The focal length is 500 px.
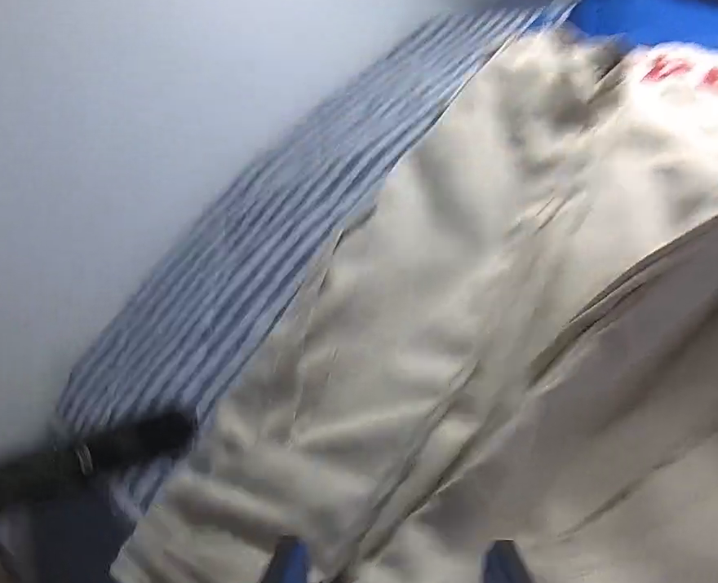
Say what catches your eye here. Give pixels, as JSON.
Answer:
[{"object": "large beige garment", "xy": [547, 341]}]

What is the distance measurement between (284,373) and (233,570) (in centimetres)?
11.8

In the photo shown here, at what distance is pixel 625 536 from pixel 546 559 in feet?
0.10

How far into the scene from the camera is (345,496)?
20.8 cm

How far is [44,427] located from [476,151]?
505 mm

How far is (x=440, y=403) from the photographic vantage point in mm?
220

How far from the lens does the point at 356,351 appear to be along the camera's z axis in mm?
271

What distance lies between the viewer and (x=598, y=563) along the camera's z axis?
14.1 cm

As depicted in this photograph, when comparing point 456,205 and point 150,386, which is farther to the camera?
point 150,386

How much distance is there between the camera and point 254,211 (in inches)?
18.30

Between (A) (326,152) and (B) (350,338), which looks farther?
(A) (326,152)

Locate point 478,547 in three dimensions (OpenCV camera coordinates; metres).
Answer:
(0.045, 0.095, 0.167)

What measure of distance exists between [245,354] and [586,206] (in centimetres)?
23.1

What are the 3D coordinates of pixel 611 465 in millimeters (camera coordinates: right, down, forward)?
(95, 62, 162)

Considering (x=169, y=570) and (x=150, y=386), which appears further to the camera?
(x=150, y=386)

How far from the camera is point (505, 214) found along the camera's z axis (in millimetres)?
277

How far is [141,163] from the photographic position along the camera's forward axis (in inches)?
19.37

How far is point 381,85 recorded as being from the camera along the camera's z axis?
0.56 meters
